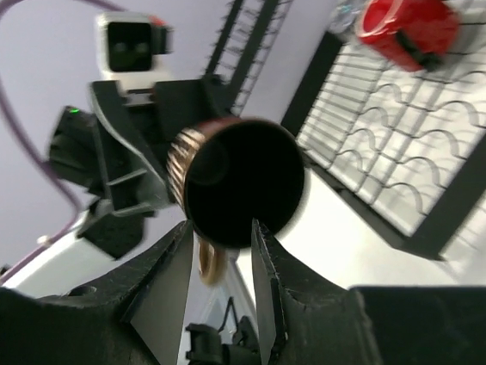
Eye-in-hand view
<question>If the arm slides the tan cup to the left in the image, does that move it away from or toward the red mug?</question>
<answer>away from</answer>
<question>If x were measured rightward from the left edge, which of the red mug and the image centre would have the higher x, the object or the centre?</question>
<answer>the object</answer>
<question>To focus on the red mug instead of the tan cup, should a photographer set the lens farther or nearer?</question>
<answer>farther</answer>
<question>At a constant speed, which of the red mug or the tan cup would the camera reach later if heading straight for it?</question>
<answer>the red mug</answer>
